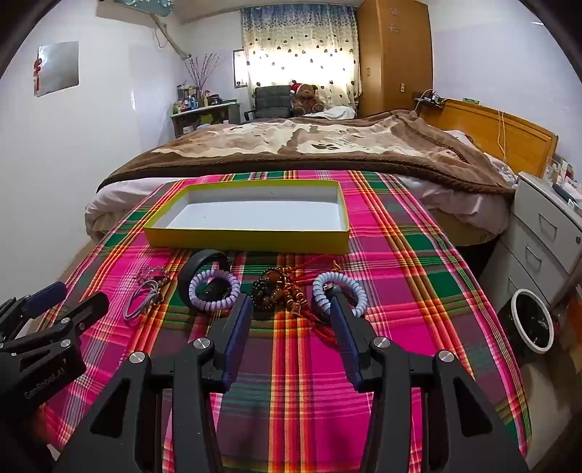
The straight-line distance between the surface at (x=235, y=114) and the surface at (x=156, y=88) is 0.99 m.
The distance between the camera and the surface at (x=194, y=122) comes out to 2.22 m.
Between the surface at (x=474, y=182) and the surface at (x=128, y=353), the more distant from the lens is the surface at (x=474, y=182).
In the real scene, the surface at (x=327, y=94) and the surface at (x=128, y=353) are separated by 2.83 m, point to point.
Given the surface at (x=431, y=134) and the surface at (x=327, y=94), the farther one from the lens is the surface at (x=327, y=94).
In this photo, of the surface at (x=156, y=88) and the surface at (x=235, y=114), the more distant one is the surface at (x=235, y=114).
